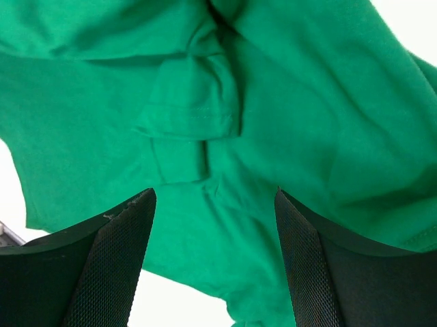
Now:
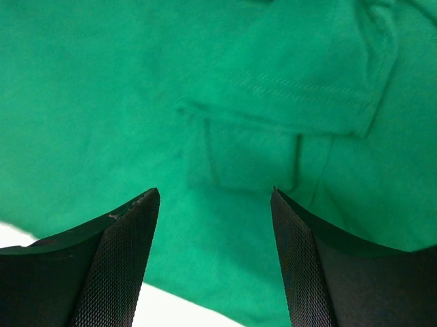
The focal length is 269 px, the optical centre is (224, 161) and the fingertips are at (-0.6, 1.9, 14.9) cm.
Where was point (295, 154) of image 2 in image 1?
[200, 154]
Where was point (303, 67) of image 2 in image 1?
[184, 96]
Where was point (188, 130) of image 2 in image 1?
[142, 146]
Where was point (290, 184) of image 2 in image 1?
[200, 172]
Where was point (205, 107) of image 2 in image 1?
[148, 130]
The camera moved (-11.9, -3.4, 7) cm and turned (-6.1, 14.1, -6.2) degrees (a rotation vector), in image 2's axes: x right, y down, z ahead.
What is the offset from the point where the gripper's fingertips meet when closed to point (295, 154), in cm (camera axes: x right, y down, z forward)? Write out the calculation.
In image 1: (200, 154)
Lens distortion: small
Without the rotation = (200, 154) rotated by (6.1, -14.1, 6.2) degrees = (132, 117)
Shift in x = 132 - 295 = -163 px
Pixels from centre = 132 - 224 = -92 px
Depth = (focal length * move right - pixels from centre * move ahead) / shift = (269 * (-11.9) - (-92) * 7) / (-163) = (-3201.1 - (-644)) / (-163) = -2557.1 / (-163) = 15.7 cm
Right of the camera = (x - centre x) * depth / focal length = (295 - 224) * 15.7 / 269 = 4.1 cm
Down from the camera = (y - centre y) * depth / focal length = (154 - 161) * 15.7 / 269 = -0.4 cm
From the fingertips = (right, down, depth) - fingertips = (4.1, -0.4, 15.7) - (-0.6, 1.9, 14.9) = (4.7, -2.3, 0.8) cm
Between the fingers? no
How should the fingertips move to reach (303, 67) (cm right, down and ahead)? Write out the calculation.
In image 1: (184, 96)
Lens distortion: small
Without the rotation = (184, 96) rotated by (6.1, -14.1, 6.2) degrees = (120, 51)
Shift in x = 120 - 303 = -183 px
Pixels from centre = 120 - 224 = -104 px
Depth = (focal length * move right - pixels from centre * move ahead) / shift = (269 * (-11.9) - (-104) * 7) / (-183) = (-3201.1 - (-728)) / (-183) = -2473.1 / (-183) = 13.5 cm
Right of the camera = (x - centre x) * depth / focal length = (303 - 224) * 13.5 / 269 = 4.0 cm
Down from the camera = (y - centre y) * depth / focal length = (67 - 161) * 13.5 / 269 = -4.7 cm
From the fingertips = (right, down, depth) - fingertips = (4.0, -4.7, 13.5) - (-0.6, 1.9, 14.9) = (4.6, -6.6, -1.4) cm
Between the fingers? no
